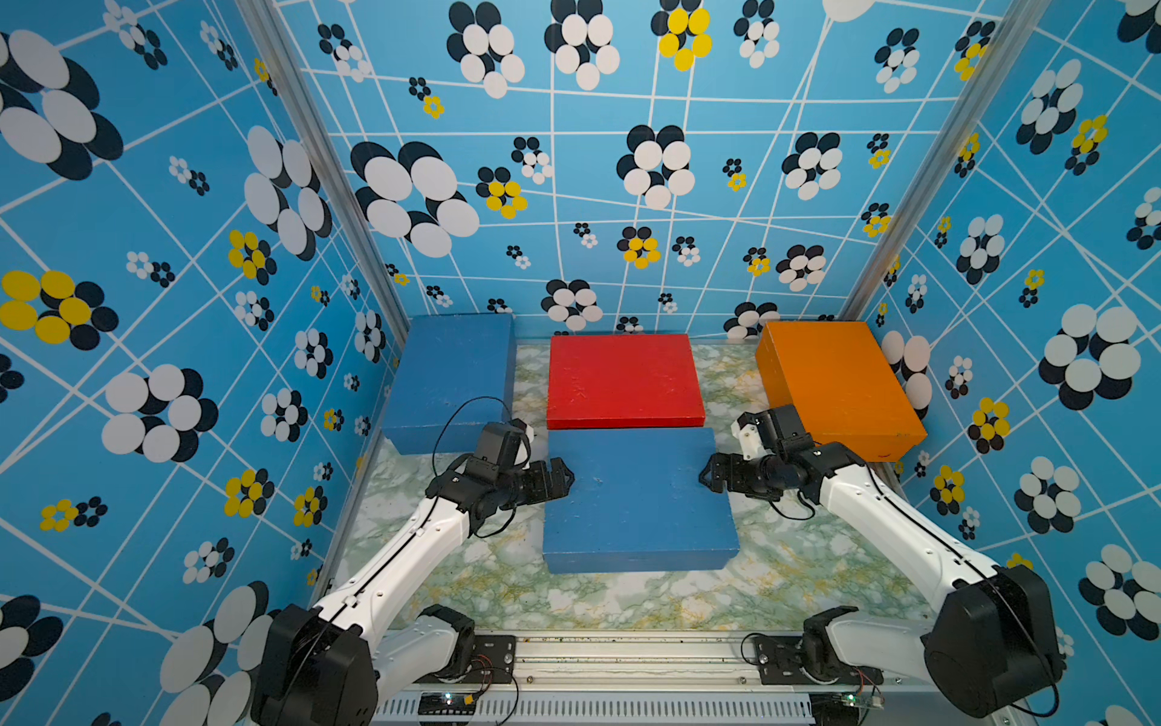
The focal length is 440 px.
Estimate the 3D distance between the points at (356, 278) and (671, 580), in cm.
93.7
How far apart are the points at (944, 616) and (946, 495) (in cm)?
58.0
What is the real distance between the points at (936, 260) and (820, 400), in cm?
35.3
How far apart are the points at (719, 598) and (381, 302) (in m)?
1.018
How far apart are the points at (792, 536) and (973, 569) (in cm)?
47.4
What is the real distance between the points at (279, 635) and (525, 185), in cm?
84.1
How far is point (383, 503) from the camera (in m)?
0.933
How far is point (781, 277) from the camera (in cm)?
111.1
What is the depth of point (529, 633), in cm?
78.8
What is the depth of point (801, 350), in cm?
105.7
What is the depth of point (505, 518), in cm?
91.3
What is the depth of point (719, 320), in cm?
122.6
